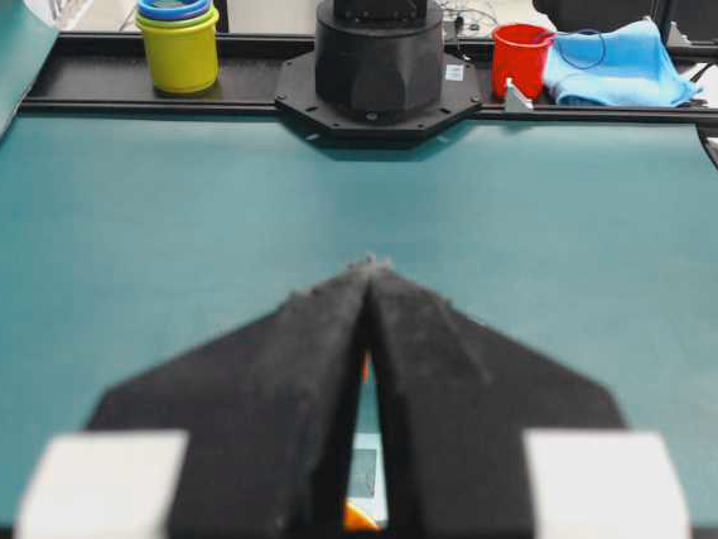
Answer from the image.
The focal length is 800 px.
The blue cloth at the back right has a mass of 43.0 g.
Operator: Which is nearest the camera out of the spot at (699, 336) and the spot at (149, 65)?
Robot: The spot at (699, 336)
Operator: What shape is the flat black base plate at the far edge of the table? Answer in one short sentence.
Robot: The base plate looks octagonal.
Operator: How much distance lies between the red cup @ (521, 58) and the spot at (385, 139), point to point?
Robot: Roughly 15.9 cm
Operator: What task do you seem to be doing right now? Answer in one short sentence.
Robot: I seem to be reaching with my gripper toward some small items on the table.
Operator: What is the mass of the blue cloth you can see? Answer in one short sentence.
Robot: The blue cloth has a mass of 43.0 g.
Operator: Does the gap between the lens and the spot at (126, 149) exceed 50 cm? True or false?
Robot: True
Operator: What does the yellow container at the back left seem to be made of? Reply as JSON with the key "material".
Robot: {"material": "plastic"}
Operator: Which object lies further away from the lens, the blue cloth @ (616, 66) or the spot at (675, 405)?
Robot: The blue cloth @ (616, 66)
